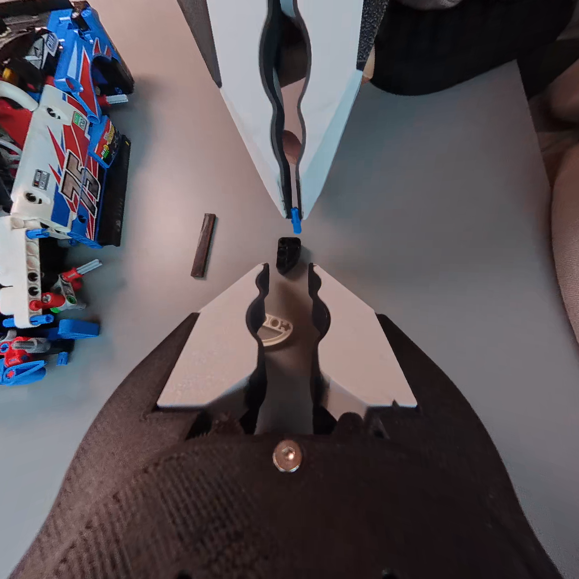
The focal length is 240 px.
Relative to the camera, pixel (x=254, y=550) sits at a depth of 3.9 cm.
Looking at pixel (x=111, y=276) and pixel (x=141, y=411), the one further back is pixel (x=111, y=276).
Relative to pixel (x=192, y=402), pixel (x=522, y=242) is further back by 9.2 cm.
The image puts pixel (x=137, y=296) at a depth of 16.6 cm.
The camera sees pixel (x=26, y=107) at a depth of 14.9 cm.
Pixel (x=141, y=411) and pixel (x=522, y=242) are 21.9 cm apart.
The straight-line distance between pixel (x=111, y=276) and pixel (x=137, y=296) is 2.6 cm.
